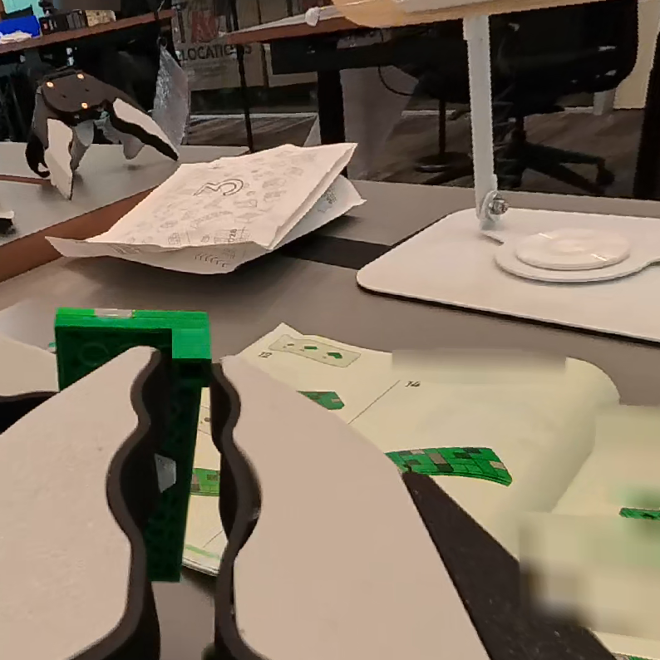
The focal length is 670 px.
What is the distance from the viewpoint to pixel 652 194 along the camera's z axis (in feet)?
6.444

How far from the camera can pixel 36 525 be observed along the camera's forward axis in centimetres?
7.7

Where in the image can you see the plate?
[171,493]

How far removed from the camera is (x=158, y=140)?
2.499 feet

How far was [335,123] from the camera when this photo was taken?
2.532 meters

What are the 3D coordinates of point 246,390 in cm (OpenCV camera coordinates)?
(-1.5, 1.0, 11.1)

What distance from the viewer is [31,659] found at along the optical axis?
6.0cm

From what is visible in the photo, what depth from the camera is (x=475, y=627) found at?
0.243 ft

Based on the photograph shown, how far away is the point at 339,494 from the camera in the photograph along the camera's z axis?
0.091 m

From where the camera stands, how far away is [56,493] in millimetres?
82

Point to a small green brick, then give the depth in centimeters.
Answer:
(189, 346), 13.4 centimeters

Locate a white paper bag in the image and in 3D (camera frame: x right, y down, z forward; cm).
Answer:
(228, 208), at (-8.1, -8.8, 50.5)
